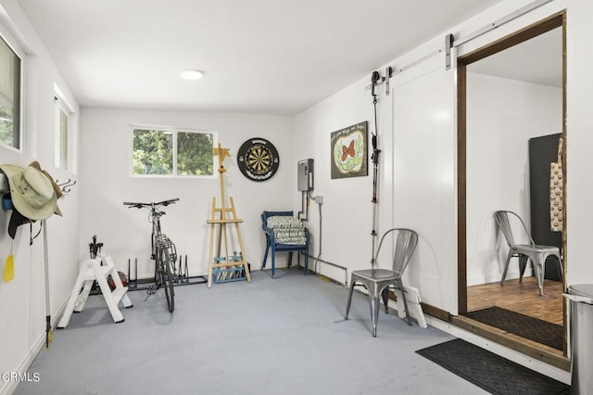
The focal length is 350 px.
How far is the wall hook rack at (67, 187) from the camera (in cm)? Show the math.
Edges: (56, 182), (76, 182)
True span ≈ 22.7 cm
Span in the image = 76 - 56 = 20 px
Distance from the camera = focal length * true span / span in the image = 350 * 22.7 / 20 = 397.2 cm
